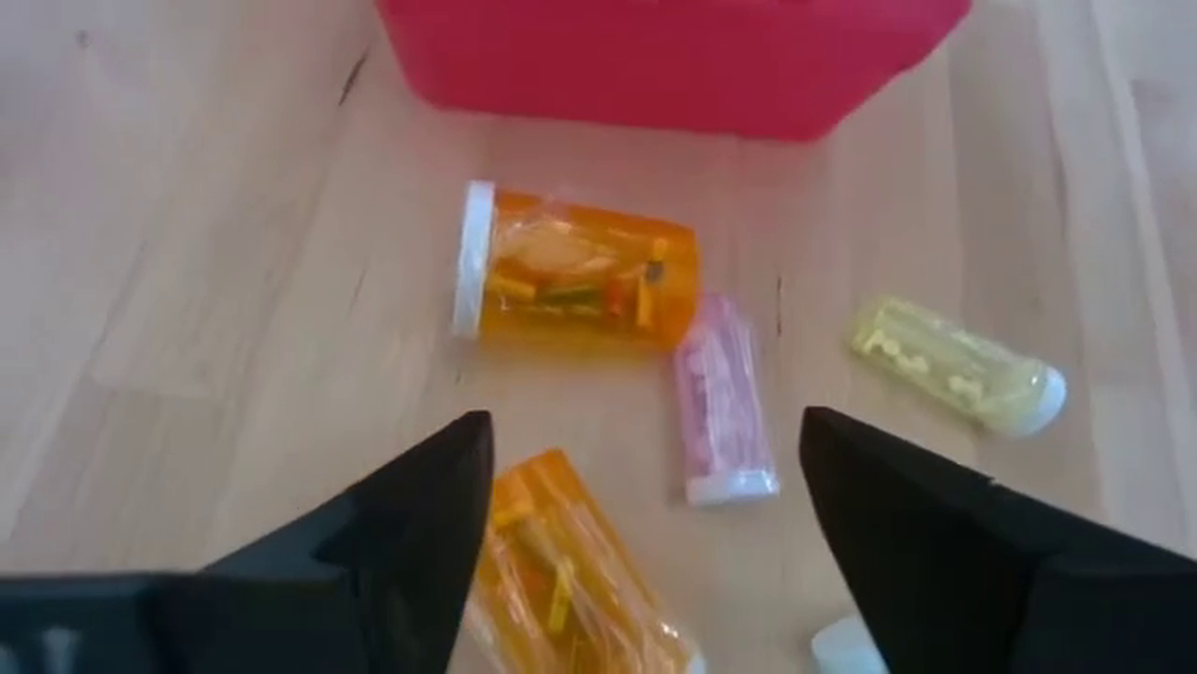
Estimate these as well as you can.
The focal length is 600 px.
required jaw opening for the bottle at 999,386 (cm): 2.4
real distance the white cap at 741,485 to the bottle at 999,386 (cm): 10.1
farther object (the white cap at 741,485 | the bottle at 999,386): bottle
